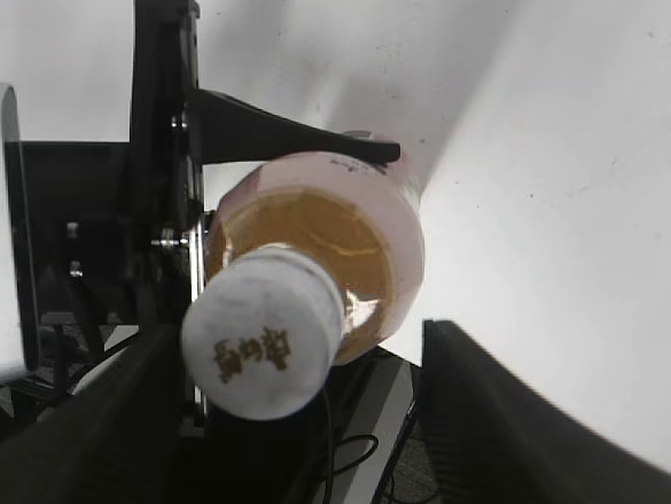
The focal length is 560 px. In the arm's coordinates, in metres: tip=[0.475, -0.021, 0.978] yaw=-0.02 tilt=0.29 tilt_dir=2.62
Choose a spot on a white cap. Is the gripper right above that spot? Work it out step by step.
White cap: pixel (264, 347)
Where the gripper would land: (301, 363)
Offset right in the picture ≈ -0.003 m
Offset up in the picture ≈ 0.012 m
Picture right, in the arm's axes = (cos(yaw), sin(yaw)) = (cos(-0.02), sin(-0.02)) = (1.000, -0.020)
Picture up, in the arm's axes = (-sin(yaw), cos(yaw)) = (0.020, 1.000)
Move = offset right · picture right + offset up · picture up = -0.003 · (1.000, -0.020) + 0.012 · (0.020, 1.000) = (-0.003, 0.012) m
New position = tip + move = (0.475, -0.021) + (-0.003, 0.012) = (0.472, -0.009) m
Distance to move = √((-0.003)² + 0.012²) = 0.012 m
Lined up (within 0.02 m)? 0.012 < 0.02, so yes
